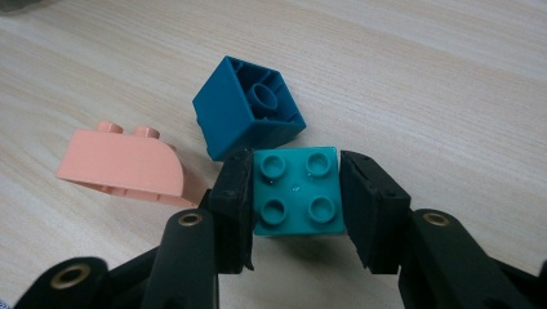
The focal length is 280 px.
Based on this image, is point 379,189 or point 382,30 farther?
point 382,30

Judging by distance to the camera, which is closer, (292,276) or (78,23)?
(292,276)

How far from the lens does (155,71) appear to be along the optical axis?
147mm

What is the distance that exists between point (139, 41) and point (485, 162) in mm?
181

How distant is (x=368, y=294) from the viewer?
0.343 ft

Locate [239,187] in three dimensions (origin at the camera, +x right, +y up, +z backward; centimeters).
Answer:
(-0.9, -0.9, -7.3)

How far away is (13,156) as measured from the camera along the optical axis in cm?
13.7

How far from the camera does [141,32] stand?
0.157 meters

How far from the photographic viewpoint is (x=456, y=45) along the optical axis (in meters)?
0.138

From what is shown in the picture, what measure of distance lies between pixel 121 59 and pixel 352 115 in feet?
0.413

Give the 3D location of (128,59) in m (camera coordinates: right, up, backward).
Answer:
(-0.079, 0.051, -0.152)

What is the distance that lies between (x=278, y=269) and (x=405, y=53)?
0.119m

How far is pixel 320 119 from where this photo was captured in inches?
5.14

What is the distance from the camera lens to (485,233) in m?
0.109

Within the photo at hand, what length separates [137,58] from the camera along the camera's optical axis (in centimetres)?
15.1

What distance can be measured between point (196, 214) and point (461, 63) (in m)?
0.141

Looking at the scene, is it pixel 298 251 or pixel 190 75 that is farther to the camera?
pixel 190 75

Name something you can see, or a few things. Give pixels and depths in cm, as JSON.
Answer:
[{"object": "peach curved brick", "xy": [121, 162], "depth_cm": 9.7}, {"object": "teal brick", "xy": [297, 192], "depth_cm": 9.0}, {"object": "dark blue brick", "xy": [249, 106], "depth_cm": 10.2}]
